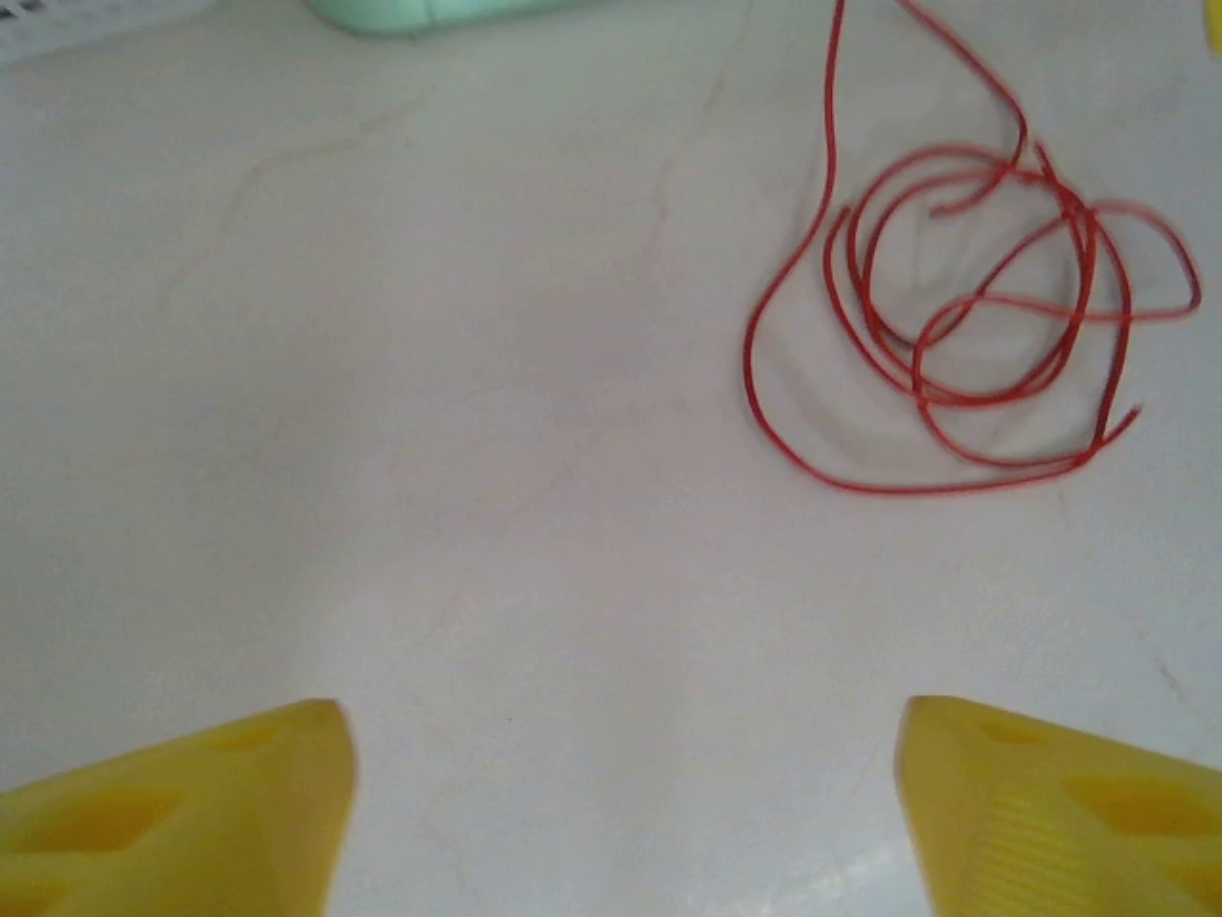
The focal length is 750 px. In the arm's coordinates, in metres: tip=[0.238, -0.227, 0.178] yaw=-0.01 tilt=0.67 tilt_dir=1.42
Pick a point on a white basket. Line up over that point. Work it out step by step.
White basket: pixel (35, 37)
Going straight down, the gripper lands at: (572, 665)
Gap right in the image ≈ -0.191 m
Gap up in the image ≈ 0.219 m
Image right, in the arm's axes = (cos(yaw), sin(yaw)) = (cos(-0.01), sin(-0.01)) = (1.000, -0.010)
Image up, in the arm's axes = (-sin(yaw), cos(yaw)) = (0.010, 1.000)
Move = gap right · image right + gap up · image up = -0.191 · (1.000, -0.010) + 0.219 · (0.010, 1.000) = (-0.189, 0.221) m
New position = tip + move = (0.238, -0.227) + (-0.189, 0.221) = (0.049, -0.006) m
Length of the move = √((-0.189)² + 0.221²) = 0.291 m
Lined up already (within 0.02 m)? 0.291 ≥ 0.02, so no
